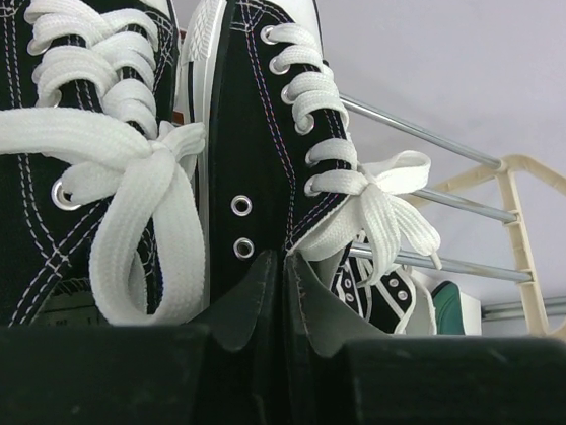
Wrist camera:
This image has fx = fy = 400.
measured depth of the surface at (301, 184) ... 15 cm.
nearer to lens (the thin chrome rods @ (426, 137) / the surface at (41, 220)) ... The surface at (41, 220).
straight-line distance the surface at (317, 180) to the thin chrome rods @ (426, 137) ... 24 cm.
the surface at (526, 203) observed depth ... 55 cm.
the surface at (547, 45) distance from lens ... 34 cm.
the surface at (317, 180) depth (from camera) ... 15 cm.
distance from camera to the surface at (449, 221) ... 63 cm.
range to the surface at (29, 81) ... 12 cm.
